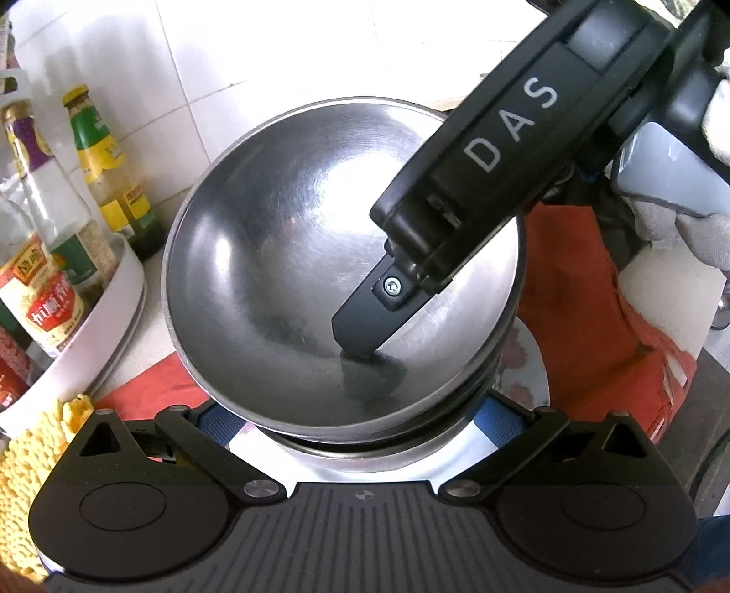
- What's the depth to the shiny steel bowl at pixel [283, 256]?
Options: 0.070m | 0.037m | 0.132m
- 0.132m
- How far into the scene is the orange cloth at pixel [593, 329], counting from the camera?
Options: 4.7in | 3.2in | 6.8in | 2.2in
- 6.8in
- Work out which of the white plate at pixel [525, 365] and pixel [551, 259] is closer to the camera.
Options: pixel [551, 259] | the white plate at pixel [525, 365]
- the white plate at pixel [525, 365]
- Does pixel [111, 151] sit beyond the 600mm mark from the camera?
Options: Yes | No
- No
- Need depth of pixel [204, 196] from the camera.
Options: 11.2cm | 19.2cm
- 11.2cm
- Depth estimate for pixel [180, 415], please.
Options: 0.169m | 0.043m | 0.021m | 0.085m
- 0.085m
